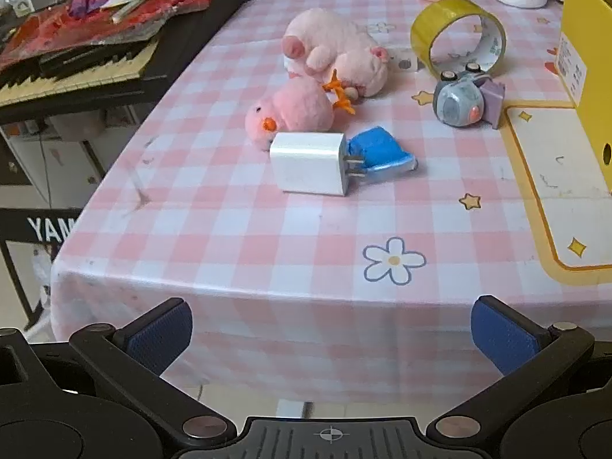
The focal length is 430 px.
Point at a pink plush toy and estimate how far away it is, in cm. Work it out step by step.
Pixel: (320, 43)
Opposite edges: (286, 32), (388, 73)
Size in the image = √((388 - 286)² + (73 - 32)²) = 110 px
Physical size ≈ 10.1 cm
Distance = focal length × physical size / size in the image = 430 × 10.1 / 110 = 39.5 cm
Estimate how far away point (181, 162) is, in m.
0.370
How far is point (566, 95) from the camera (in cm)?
38.8
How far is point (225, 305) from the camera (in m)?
0.272
